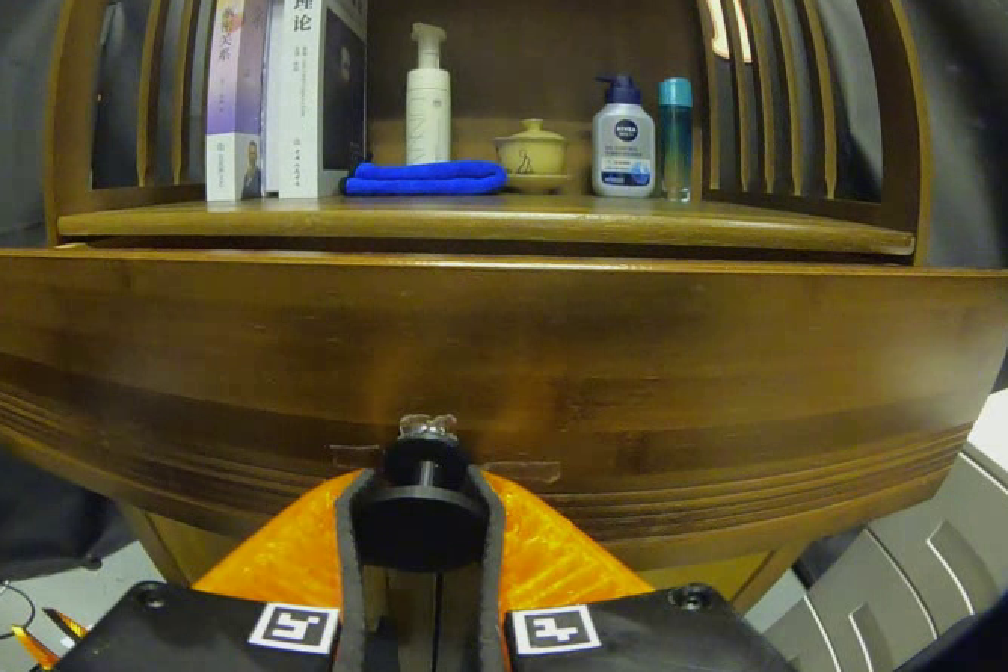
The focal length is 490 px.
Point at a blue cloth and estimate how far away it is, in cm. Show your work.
Position in the image: (445, 169)
Edge pixels: (355, 171), (503, 169)
Size in the image = √((503 − 355)² + (171 − 169)²) = 148 px
True size ≈ 12.5 cm
Distance = focal length × true size ÷ size in the image = 490 × 12.5 ÷ 148 = 41.4 cm
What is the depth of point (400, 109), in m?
0.543
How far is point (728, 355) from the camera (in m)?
0.146
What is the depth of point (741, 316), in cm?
14.3
